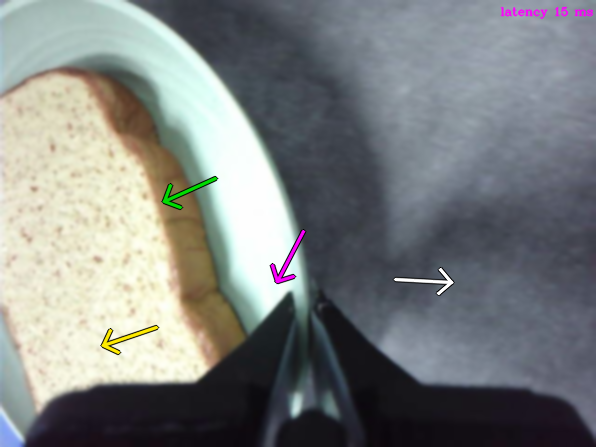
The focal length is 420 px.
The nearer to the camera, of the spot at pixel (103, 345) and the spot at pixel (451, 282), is the spot at pixel (451, 282).
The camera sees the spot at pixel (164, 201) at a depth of 5.7 inches.
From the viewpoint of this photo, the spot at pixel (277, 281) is 5.6 inches away.
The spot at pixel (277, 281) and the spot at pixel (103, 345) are 3.2 inches apart.
